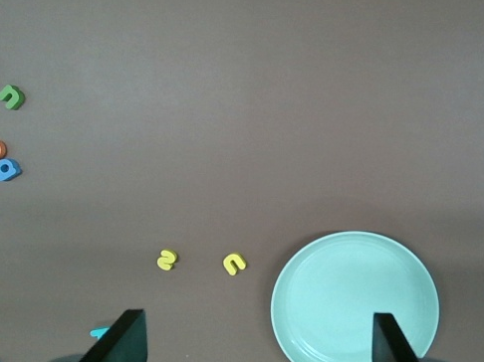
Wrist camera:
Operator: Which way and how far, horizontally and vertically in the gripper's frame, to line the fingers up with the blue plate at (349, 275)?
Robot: Move the gripper 8.8 centimeters right and 9.2 centimeters down.
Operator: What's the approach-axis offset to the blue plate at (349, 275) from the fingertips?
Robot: About 29.7 centimeters along the axis.
